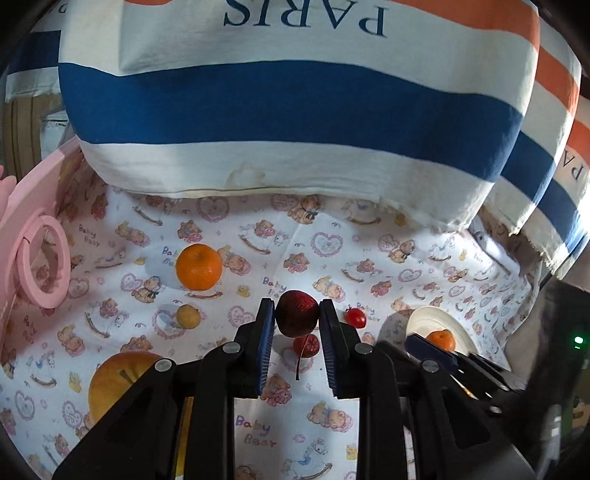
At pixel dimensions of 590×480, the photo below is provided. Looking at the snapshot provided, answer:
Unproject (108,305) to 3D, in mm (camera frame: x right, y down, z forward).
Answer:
(-190, 60, 169)

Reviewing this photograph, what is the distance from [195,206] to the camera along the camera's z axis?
0.220 metres

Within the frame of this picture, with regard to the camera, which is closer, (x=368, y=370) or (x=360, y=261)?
(x=368, y=370)

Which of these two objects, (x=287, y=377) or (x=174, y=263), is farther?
(x=174, y=263)

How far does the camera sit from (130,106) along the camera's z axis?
112 millimetres

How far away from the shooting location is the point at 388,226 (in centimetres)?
23.8

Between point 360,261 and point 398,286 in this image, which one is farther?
point 398,286

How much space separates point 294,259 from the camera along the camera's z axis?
26.8 centimetres

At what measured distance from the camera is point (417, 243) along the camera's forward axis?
9.78 inches

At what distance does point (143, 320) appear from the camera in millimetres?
175

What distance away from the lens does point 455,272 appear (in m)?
0.278

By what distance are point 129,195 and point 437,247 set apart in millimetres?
377

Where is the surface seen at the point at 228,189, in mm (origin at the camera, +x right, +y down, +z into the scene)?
(-50, -43, 163)

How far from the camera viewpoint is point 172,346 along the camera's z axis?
16.9 centimetres

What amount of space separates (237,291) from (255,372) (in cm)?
18.5

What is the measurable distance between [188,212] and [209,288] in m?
0.085

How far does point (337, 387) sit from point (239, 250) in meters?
0.216

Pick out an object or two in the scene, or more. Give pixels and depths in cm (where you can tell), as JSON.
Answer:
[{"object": "dark red cherry", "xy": [297, 318], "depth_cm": 11.0}, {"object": "yellow apple", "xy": [118, 380]}, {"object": "small tan fruit", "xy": [188, 316], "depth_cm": 18.3}, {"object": "pink toy panel", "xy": [41, 266]}]
